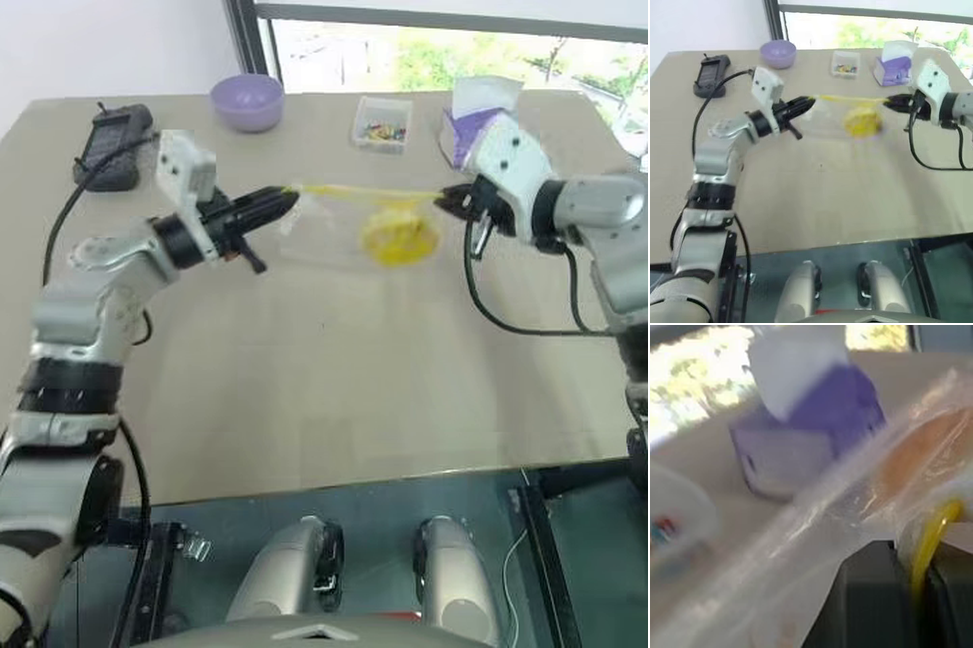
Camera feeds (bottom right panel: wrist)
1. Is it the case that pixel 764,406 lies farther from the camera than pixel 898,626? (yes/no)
yes
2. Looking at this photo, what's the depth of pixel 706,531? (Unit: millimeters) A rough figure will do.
435
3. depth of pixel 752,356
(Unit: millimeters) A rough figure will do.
445
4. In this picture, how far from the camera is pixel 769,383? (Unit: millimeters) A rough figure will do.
455
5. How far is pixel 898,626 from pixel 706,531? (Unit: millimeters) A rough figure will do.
374
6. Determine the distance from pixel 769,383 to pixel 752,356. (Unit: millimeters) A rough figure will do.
23
